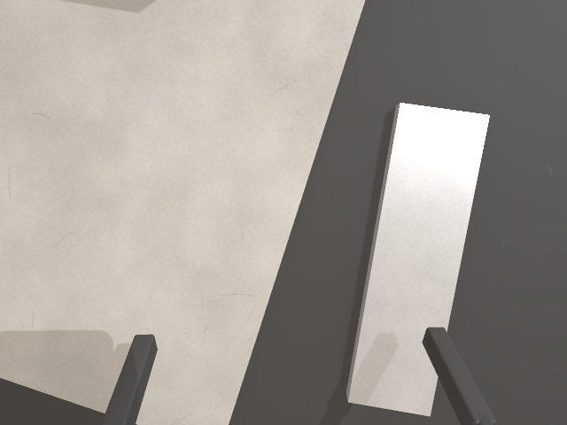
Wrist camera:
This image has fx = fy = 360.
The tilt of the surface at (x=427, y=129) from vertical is 90°.
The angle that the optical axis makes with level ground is 84°.
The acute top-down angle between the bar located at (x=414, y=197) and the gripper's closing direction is 81°.
